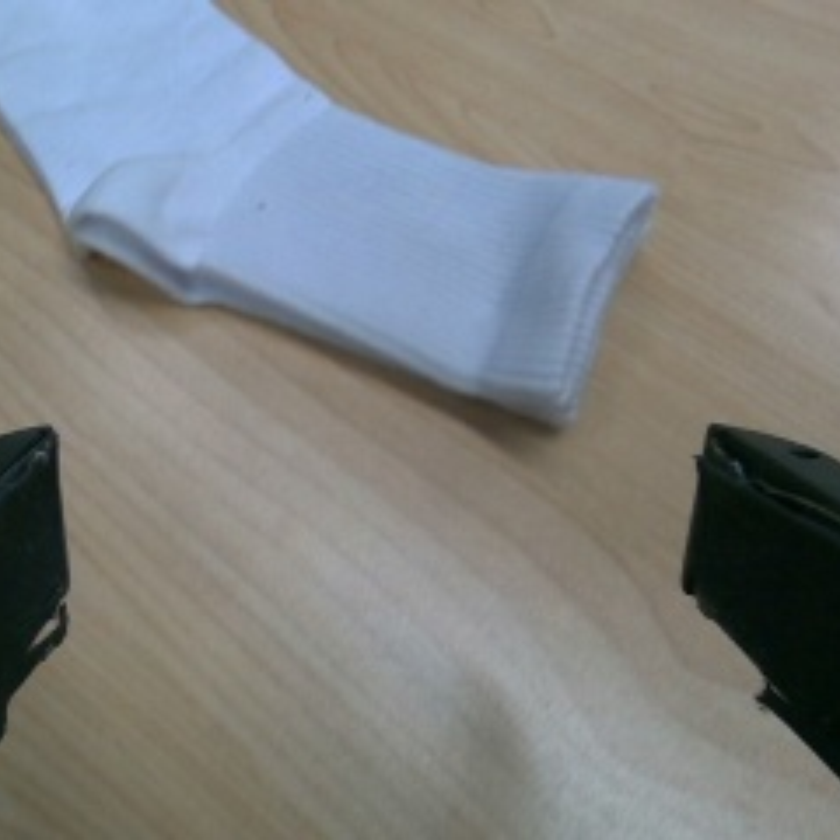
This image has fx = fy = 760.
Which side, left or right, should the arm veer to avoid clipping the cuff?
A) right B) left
B
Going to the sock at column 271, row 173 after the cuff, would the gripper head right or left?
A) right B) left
B
